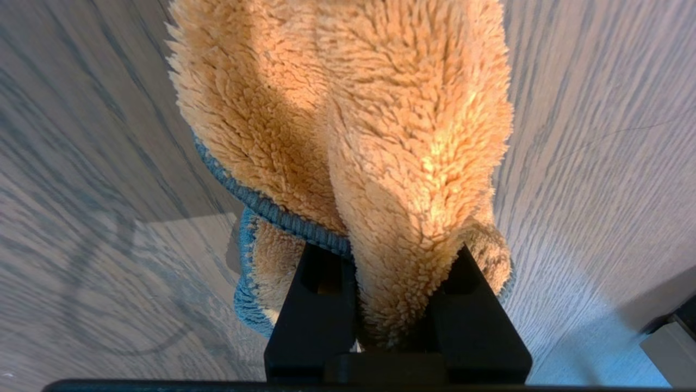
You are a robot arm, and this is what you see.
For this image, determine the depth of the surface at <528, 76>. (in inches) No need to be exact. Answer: Roughly 5 inches
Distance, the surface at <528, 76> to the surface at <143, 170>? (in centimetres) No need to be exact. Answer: Roughly 14 centimetres
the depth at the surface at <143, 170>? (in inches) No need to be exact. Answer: Roughly 5 inches
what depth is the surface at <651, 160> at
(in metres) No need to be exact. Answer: Roughly 0.18 metres
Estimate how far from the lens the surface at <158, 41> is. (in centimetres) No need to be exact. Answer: Roughly 9 centimetres
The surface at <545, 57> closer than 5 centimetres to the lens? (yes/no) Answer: No
